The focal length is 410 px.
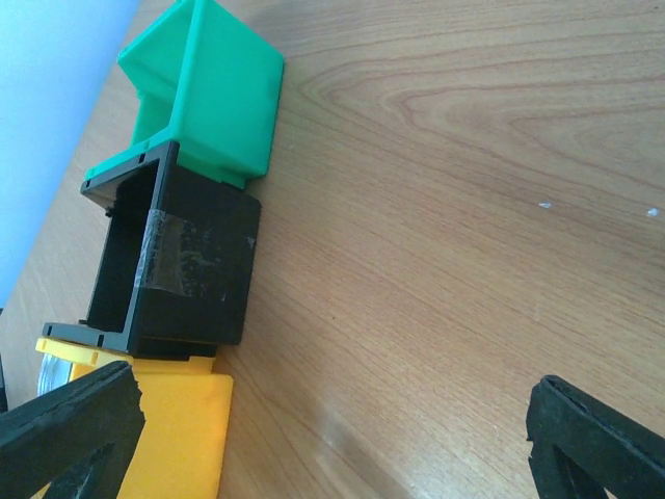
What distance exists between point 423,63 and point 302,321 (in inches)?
6.41

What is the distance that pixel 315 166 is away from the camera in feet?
0.872

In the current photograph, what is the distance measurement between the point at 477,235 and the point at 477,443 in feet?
0.284

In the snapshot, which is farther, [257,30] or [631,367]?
[257,30]

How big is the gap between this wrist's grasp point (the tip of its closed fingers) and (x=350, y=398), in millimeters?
117

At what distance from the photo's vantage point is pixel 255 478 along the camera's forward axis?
0.232m

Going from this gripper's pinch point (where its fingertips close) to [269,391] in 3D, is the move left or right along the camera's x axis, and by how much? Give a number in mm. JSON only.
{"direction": "left", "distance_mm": 39}

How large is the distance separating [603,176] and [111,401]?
0.582 feet

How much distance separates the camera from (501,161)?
0.185 m

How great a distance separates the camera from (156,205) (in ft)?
0.731

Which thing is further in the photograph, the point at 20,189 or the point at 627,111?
the point at 20,189

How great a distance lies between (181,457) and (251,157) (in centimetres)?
19.3

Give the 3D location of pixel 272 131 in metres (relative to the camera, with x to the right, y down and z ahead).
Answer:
(-0.045, -0.087, 0.303)

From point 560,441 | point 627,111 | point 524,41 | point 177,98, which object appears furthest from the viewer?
point 177,98

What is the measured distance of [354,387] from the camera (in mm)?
204

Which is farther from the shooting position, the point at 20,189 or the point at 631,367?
the point at 20,189

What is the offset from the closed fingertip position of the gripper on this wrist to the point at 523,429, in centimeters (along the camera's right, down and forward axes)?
(7.0, 3.4, 5.6)

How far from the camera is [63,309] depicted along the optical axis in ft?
1.654

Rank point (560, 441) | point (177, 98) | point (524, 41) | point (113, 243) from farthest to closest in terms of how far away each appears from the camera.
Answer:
point (113, 243), point (177, 98), point (524, 41), point (560, 441)

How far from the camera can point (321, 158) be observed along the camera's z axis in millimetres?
264

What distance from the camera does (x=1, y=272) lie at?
707 mm

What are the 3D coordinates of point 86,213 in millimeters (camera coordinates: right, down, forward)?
(-329, -47, 539)

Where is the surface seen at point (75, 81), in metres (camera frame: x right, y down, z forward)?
(-0.427, -0.277, 0.667)

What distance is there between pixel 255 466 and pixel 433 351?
13.1cm

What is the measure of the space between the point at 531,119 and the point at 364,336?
129mm

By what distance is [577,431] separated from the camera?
0.074m

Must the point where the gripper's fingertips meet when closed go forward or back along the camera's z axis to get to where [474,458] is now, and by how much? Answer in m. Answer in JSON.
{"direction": "forward", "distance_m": 0.065}
